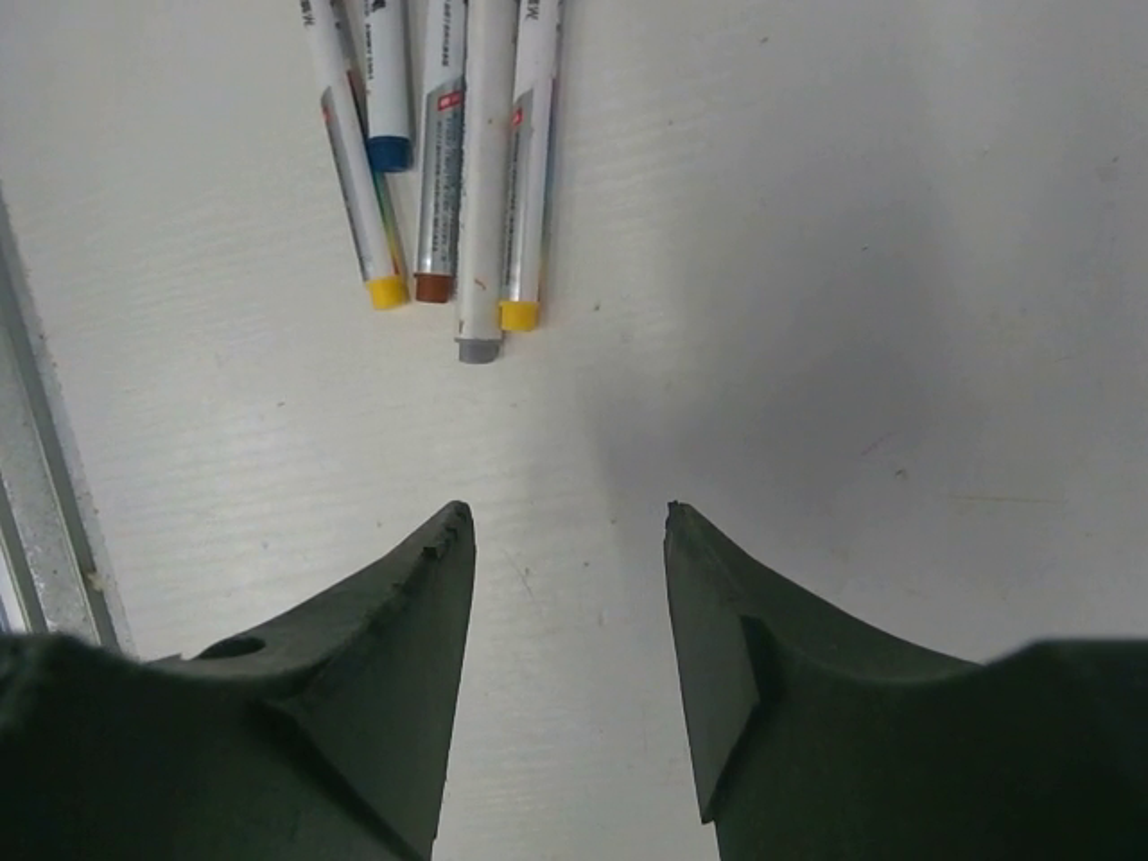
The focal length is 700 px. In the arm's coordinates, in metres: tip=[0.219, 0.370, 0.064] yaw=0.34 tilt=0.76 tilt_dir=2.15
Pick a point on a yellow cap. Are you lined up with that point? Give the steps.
Yellow cap: pixel (521, 314)
Going straight down, the gripper lands at: (608, 476)
Error right in the image ≈ -0.023 m
Error up in the image ≈ 0.044 m
Image right, in the arm's axes = (cos(yaw), sin(yaw)) = (cos(0.34), sin(0.34)) = (0.943, 0.333)
Image up, in the arm's axes = (-sin(yaw), cos(yaw)) = (-0.333, 0.943)
Move = error right × image right + error up × image up = -0.023 × (0.943, 0.333) + 0.044 × (-0.333, 0.943) = (-0.036, 0.034) m
Target = tip + move = (0.219, 0.370) + (-0.036, 0.034) = (0.183, 0.404) m
Distance to move = √((-0.036)² + 0.034²) = 0.050 m
Lined up (within 0.02 m)? 0.050 ≥ 0.02, so no
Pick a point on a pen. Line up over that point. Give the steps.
Pen: pixel (485, 121)
Going straight down, the gripper lands at: (608, 476)
Error right in the image ≈ -0.030 m
Error up in the image ≈ 0.092 m
Image right, in the arm's axes = (cos(yaw), sin(yaw)) = (cos(0.34), sin(0.34)) = (0.943, 0.333)
Image up, in the arm's axes = (-sin(yaw), cos(yaw)) = (-0.333, 0.943)
Move = error right × image right + error up × image up = -0.030 × (0.943, 0.333) + 0.092 × (-0.333, 0.943) = (-0.059, 0.077) m
Target = tip + move = (0.219, 0.370) + (-0.059, 0.077) = (0.160, 0.447) m
Distance to move = √((-0.059)² + 0.077²) = 0.097 m
Lined up before moving (within 0.02 m)? 0.097 ≥ 0.02, so no
